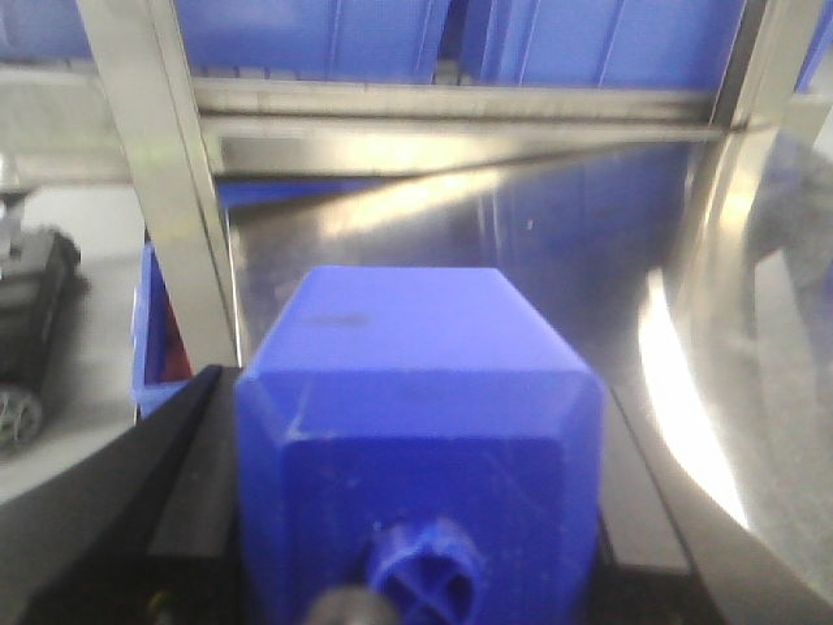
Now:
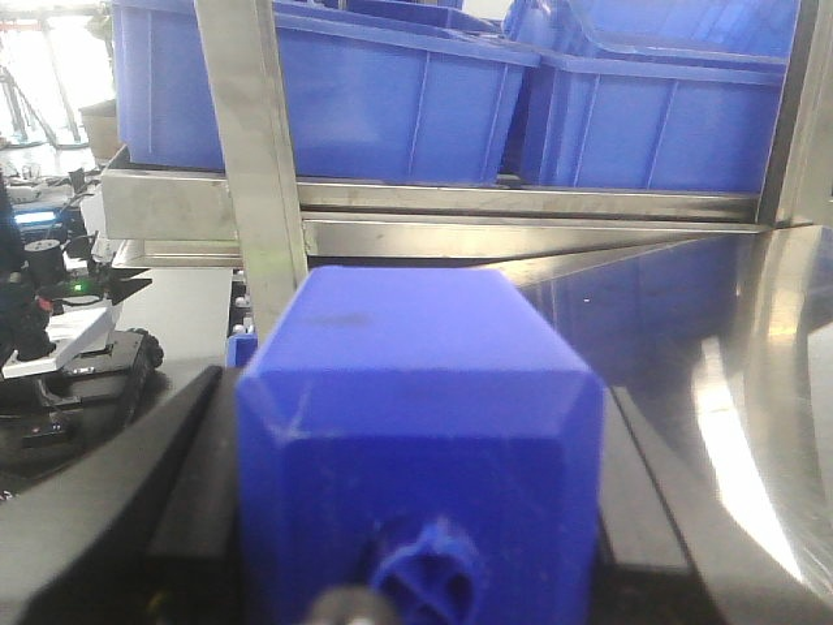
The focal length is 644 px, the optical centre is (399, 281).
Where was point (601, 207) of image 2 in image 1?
[549, 108]
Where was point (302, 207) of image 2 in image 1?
[201, 113]
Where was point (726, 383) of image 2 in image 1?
[673, 326]
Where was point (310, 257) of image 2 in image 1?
[216, 176]
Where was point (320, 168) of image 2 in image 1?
[221, 56]
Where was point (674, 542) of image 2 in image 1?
on the gripper
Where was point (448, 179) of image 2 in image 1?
[378, 72]
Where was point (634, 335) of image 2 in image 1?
[579, 266]
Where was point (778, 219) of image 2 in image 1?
[735, 119]
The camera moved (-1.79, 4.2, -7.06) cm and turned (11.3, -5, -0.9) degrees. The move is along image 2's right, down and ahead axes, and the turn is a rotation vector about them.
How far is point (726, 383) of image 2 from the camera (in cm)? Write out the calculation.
In image 1: (673, 326)
Lens distortion: small
Without the rotation = (673, 326) rotated by (-11.3, 5, 0.9) degrees = (752, 467)
Disparity in y = 467 - 383 = 84 px
Pixels from centre = 467 - 281 = 186 px
Depth = (focal length * move down - pixels from centre * move ahead) / disparity = (644 * 4.2 - 186 * (-7.06)) / 84 = (2704.8 - (-1313.16)) / 84 = 4017.96 / 84 = 47.8 cm
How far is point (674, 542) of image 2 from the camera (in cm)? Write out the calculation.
In image 1: it moves with the camera, so can't triangulate
Estimated depth ≈ 7.4 cm
